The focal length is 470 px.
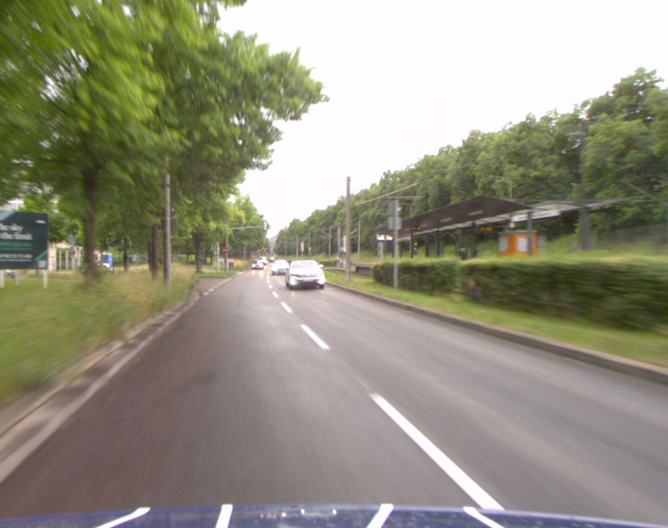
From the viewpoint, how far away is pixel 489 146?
75.9 m

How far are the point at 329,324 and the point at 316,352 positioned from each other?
3734 mm

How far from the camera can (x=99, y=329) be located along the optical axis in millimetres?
7143

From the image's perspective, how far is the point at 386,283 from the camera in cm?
2468

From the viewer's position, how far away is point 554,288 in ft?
39.9

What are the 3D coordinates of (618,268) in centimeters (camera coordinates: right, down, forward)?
(494, 10, 999)

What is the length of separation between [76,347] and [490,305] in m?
11.5

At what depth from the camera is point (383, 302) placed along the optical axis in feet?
54.7

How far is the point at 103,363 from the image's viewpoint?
6.62 metres

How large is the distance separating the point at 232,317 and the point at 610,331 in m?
8.56

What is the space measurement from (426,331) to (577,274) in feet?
10.2

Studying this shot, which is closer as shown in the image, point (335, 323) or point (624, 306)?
point (624, 306)

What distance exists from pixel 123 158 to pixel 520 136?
2498 inches

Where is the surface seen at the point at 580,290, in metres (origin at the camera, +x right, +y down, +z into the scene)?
(4.85, 0.55, 11.18)

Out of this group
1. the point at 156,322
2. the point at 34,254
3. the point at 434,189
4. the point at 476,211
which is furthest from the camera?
the point at 434,189

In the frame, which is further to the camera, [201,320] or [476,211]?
[476,211]

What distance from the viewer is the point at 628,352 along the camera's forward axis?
801 centimetres

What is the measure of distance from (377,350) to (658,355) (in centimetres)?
383

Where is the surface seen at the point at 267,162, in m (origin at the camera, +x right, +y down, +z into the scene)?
(-1.80, -2.61, 12.12)

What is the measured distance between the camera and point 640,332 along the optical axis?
945 cm

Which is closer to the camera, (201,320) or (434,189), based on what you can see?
(201,320)

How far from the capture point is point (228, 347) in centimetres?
887

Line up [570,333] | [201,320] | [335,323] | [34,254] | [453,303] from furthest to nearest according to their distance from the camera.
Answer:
[34,254]
[453,303]
[201,320]
[335,323]
[570,333]
